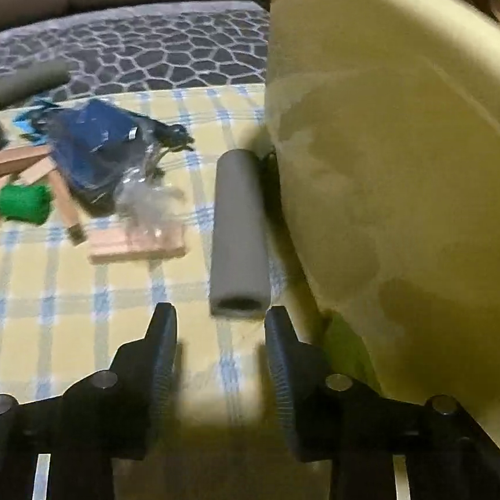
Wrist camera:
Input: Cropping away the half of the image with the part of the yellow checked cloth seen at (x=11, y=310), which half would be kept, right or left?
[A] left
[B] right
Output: B
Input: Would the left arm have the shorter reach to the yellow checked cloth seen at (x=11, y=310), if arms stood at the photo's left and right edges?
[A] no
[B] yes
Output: B
